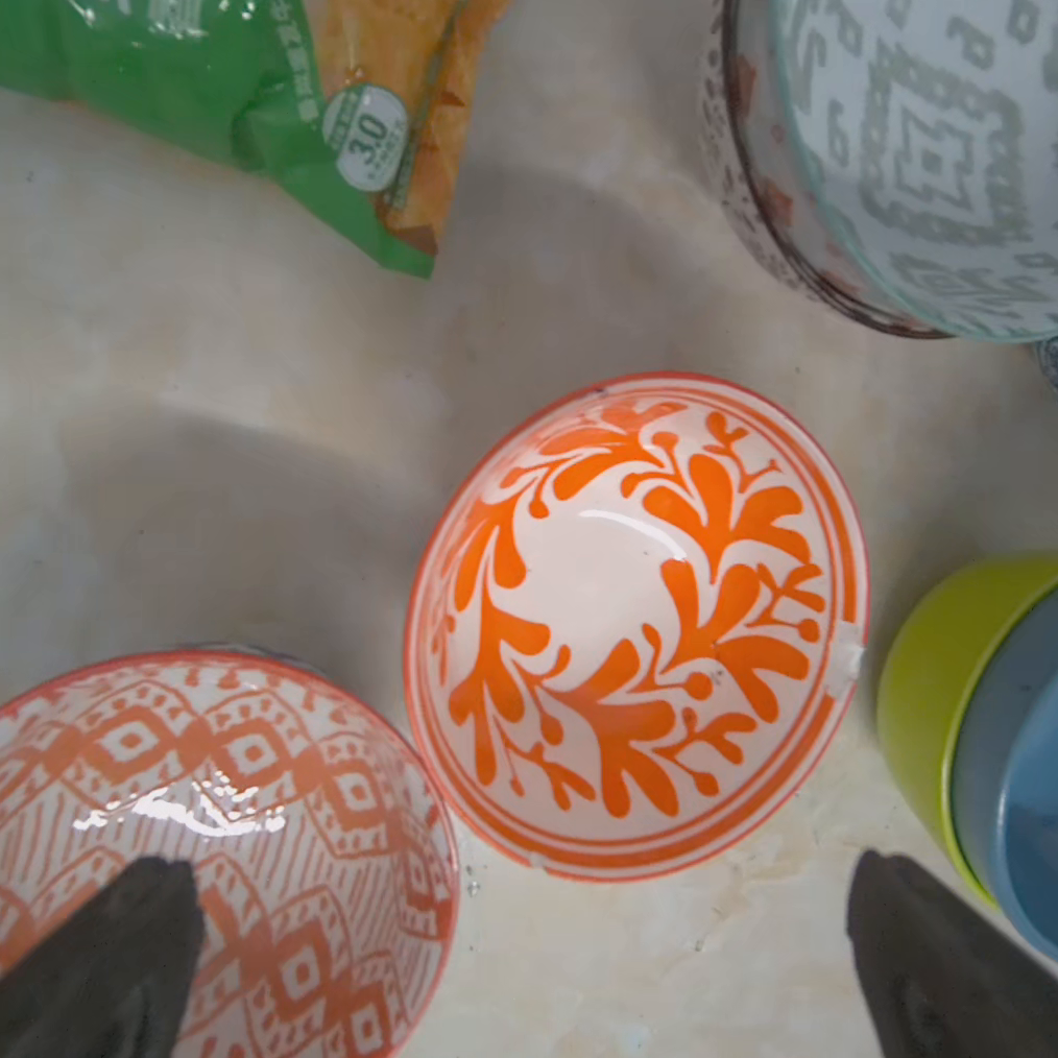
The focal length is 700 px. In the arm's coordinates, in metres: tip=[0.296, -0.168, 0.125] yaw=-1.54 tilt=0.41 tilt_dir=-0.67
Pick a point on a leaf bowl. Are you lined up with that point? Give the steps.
Leaf bowl: at (636, 617)
Where the gripper would land: (425, 680)
Gap right in the picture ≈ 0.069 m
Gap up in the picture ≈ -0.008 m (measured in the arm's xy plane; from this camera angle, the point appears above the landing spot)
Picture right, in the arm's axes = (cos(yaw), sin(yaw)) = (cos(-1.54), sin(-1.54)) = (0.031, -1.000)
Picture up, in the arm's axes = (-sin(yaw), cos(yaw)) = (1.000, 0.031)
Move = gap right × picture right + gap up × picture up = 0.069 × (0.031, -1.000) + (-0.008) × (1.000, 0.031) = (-0.006, -0.069) m
Target = tip + move = (0.296, -0.168) + (-0.006, -0.069) = (0.290, -0.237) m
Distance to move = √((-0.006)² + (-0.069)²) = 0.069 m
Lined up (within 0.02 m)? 0.069 ≥ 0.02, so no
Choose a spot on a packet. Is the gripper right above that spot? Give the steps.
Packet: at (124, 31)
Where the gripper would land: (425, 680)
Gap right in the picture ≈ -0.052 m
Gap up in the picture ≈ 0.123 m
Picture right, in the arm's axes = (cos(yaw), sin(yaw)) = (cos(-1.54), sin(-1.54)) = (0.031, -1.000)
Picture up, in the arm's axes = (-sin(yaw), cos(yaw)) = (1.000, 0.031)
Move = gap right × picture right + gap up × picture up = -0.052 × (0.031, -1.000) + 0.123 × (1.000, 0.031) = (0.121, 0.056) m
Target = tip + move = (0.296, -0.168) + (0.121, 0.056) = (0.417, -0.112) m
Distance to move = √(0.121² + 0.056²) = 0.133 m
Lined up (within 0.02 m)? 0.133 ≥ 0.02, so no
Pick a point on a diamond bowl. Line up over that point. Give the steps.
Diamond bowl: at (155, 793)
Where the gripper would land: (425, 680)
Gap right in the picture ≈ -0.065 m
Gap up in the picture ≈ -0.045 m
Picture right, in the arm's axes = (cos(yaw), sin(yaw)) = (cos(-1.54), sin(-1.54)) = (0.031, -1.000)
Picture up, in the arm's axes = (-sin(yaw), cos(yaw)) = (1.000, 0.031)
Move = gap right × picture right + gap up × picture up = -0.065 × (0.031, -1.000) + (-0.045) × (1.000, 0.031) = (-0.047, 0.064) m
Target = tip + move = (0.296, -0.168) + (-0.047, 0.064) = (0.249, -0.104) m
Distance to move = √((-0.047)² + 0.064²) = 0.079 m
Already lined up (within 0.02 m)? 0.079 ≥ 0.02, so no
